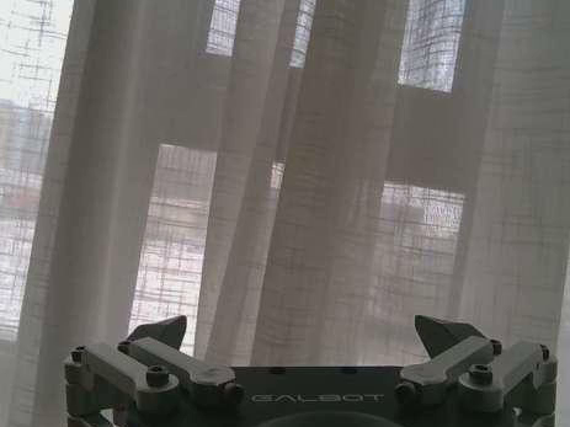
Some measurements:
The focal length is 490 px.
Could you estimate how far the surface at (271, 283) is from the camera?
1. 43.6 centimeters 2. 73.6 centimeters 3. 209.5 centimeters 4. 124.2 centimeters
1. 43.6 centimeters
Could you estimate how far the surface at (472, 315) is from the camera?
1. 195.7 centimeters 2. 120.1 centimeters 3. 45.2 centimeters 4. 73.7 centimeters
3. 45.2 centimeters
Could you estimate how far the surface at (400, 156) is from the camera?
1. 14.1 centimeters 2. 46.7 centimeters 3. 25.7 centimeters
2. 46.7 centimeters
Could you estimate how far the surface at (288, 100) is from the camera?
1. 164.7 centimeters 2. 86.0 centimeters 3. 23.4 centimeters 4. 44.9 centimeters
4. 44.9 centimeters
Could you estimate how far the surface at (339, 190) is from the camera?
1. 21.9 centimeters 2. 45.8 centimeters
2. 45.8 centimeters
Could you estimate how far the surface at (22, 238) is from the camera?
1. 93.0 centimeters 2. 28.5 centimeters 3. 51.5 centimeters 4. 167.9 centimeters
3. 51.5 centimeters
